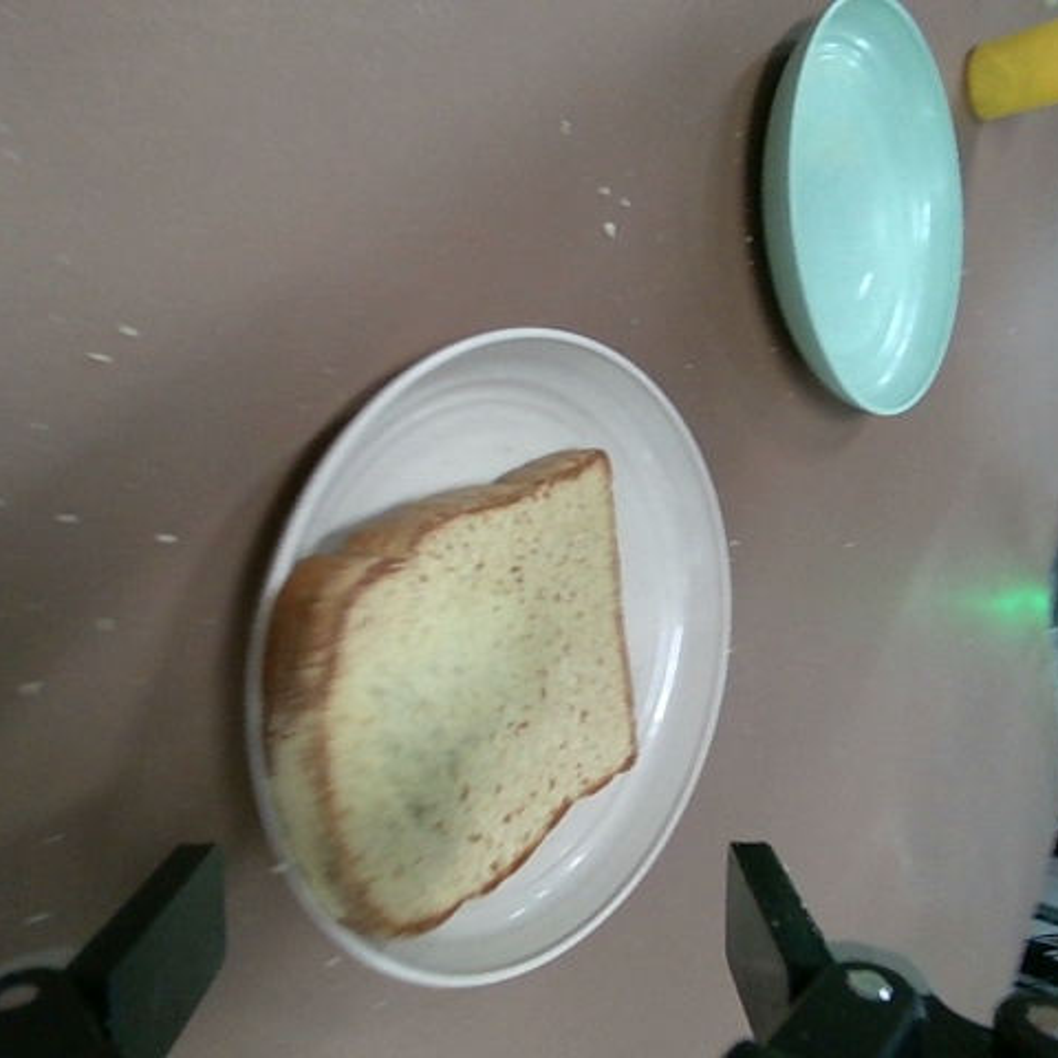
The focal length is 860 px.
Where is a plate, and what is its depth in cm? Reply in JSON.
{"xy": [691, 552], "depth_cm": 33.3}
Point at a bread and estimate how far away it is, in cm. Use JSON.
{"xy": [457, 684], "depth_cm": 23.7}
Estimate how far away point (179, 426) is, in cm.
21.1
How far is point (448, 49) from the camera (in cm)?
26.4
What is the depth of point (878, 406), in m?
0.445
